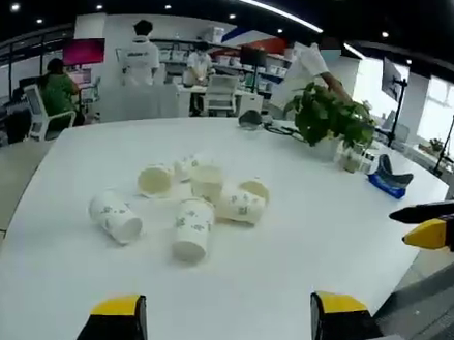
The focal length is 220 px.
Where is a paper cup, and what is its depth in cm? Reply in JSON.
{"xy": [194, 220], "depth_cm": 33.7}
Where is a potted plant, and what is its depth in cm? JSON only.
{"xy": [328, 122], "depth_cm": 75.4}
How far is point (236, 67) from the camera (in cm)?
446.8
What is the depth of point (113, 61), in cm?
330.1
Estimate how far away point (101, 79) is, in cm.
334.2
